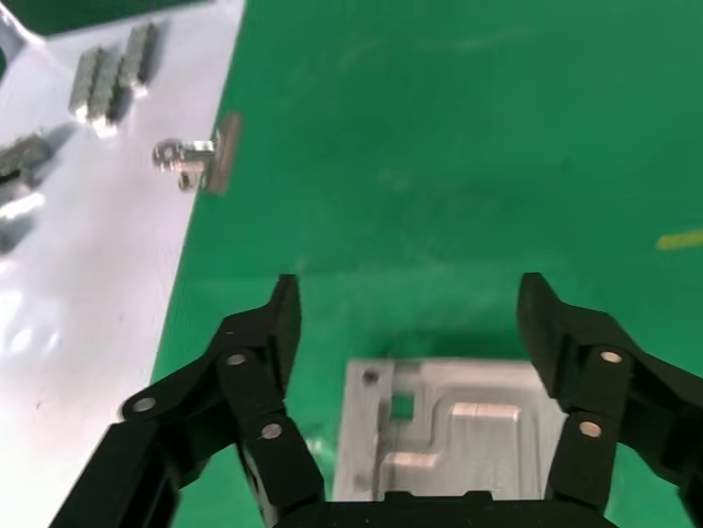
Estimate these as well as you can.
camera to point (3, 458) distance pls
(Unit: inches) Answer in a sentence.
Relative to the camera, point (3, 458) sits at a depth of 19.4 inches.
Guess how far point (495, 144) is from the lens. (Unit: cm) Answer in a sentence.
Seen from the camera, point (495, 144) lies at a depth of 33.9 centimetres.
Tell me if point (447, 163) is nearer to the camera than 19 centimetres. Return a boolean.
False
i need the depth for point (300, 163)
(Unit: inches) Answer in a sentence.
The camera is separated from point (300, 163) by 15.0 inches.
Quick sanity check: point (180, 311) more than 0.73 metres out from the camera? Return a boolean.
False
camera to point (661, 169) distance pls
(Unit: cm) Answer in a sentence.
In camera coordinates, point (661, 169) has a depth of 29.5 centimetres.
